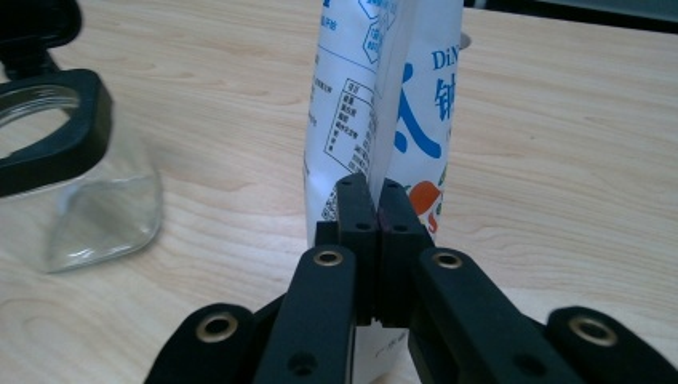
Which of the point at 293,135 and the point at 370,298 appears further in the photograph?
the point at 293,135

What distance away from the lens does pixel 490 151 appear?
24.7cm

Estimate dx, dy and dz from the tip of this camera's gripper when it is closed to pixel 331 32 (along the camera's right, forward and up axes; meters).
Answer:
(-0.011, 0.008, 0.062)

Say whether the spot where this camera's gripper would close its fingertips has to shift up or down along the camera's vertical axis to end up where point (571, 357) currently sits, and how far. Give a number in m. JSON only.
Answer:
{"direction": "down", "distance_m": 0.019}

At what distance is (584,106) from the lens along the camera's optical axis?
10.83 inches

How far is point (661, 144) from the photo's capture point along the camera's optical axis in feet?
0.798

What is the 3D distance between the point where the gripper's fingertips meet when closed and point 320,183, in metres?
0.034

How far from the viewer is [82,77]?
0.592ft

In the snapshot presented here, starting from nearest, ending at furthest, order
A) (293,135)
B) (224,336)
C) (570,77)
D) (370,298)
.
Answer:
1. (224,336)
2. (370,298)
3. (293,135)
4. (570,77)

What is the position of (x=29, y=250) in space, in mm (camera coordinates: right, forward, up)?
(-188, 210, -36)

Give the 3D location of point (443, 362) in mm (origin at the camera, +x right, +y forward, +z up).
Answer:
(20, 64, -32)

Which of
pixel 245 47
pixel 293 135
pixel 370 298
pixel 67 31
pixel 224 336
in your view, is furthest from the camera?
pixel 245 47

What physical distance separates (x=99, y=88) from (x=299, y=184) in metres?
0.122

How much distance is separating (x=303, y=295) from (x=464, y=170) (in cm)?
20.0

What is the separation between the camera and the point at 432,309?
65 mm

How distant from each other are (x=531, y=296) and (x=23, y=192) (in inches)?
9.55

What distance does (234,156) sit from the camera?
25.6 cm

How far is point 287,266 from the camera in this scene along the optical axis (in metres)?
0.195

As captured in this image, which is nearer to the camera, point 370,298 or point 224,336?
point 224,336

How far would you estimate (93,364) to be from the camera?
0.544 ft

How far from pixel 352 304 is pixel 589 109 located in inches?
11.84

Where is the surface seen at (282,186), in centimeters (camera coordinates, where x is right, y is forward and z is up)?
(-3.8, 23.5, 0.4)

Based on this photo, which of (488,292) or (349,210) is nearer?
(488,292)

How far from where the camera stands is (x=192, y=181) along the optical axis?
242 mm

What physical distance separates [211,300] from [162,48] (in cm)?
30.8

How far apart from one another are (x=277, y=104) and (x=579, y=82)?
260mm

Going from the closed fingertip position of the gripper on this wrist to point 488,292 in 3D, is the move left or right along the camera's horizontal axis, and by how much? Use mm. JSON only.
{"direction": "right", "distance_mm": 18}
